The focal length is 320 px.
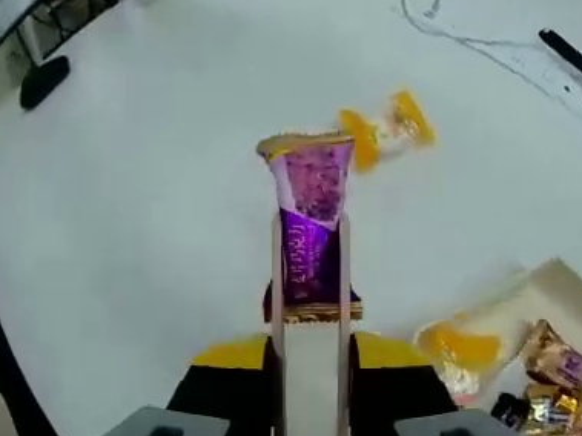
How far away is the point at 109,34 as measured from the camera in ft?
1.274

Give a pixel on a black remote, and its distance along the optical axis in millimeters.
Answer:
(572, 59), 260 millimeters

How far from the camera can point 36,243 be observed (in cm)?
25.5

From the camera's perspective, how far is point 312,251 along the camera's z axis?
12.4cm

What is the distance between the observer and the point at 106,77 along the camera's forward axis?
33.9cm

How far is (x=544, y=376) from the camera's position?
14.8 cm

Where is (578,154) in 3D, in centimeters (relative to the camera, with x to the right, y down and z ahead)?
(28.4, -5.4, 22.4)

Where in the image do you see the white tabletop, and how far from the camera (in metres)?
[200, 49], 0.331 metres

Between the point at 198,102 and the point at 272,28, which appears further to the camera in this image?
the point at 272,28

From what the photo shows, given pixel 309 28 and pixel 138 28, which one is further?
pixel 138 28

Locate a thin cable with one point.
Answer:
(490,43)

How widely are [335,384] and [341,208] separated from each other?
126 millimetres

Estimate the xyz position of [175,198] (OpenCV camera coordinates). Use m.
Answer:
(-0.095, -0.014, 0.255)

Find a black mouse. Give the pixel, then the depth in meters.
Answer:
[43, 82], 0.337 meters

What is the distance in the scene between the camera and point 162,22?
37.5 centimetres

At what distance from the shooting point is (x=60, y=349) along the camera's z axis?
21.2cm

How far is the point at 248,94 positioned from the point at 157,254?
167mm

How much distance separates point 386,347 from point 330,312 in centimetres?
3.0

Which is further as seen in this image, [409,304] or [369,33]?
[369,33]

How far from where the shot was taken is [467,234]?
21.5cm

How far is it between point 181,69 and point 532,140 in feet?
1.219
